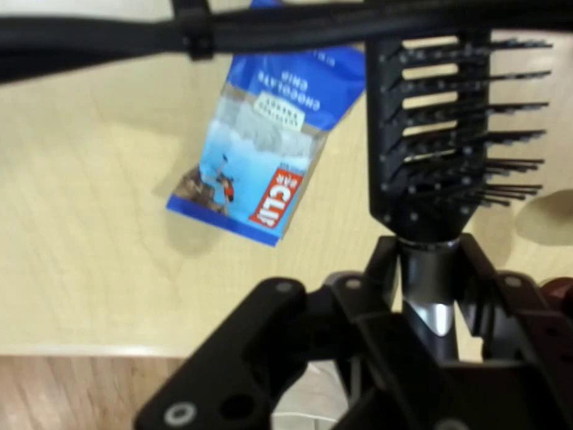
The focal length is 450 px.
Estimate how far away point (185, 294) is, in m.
0.35
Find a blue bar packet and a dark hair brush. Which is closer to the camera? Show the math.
Blue bar packet: at (272, 146), depth ≈ 26.8 cm
Dark hair brush: at (423, 215), depth ≈ 14.5 cm
Depths: 14.5 < 26.8
Closer: dark hair brush
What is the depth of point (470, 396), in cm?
8.5
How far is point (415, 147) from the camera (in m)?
0.14
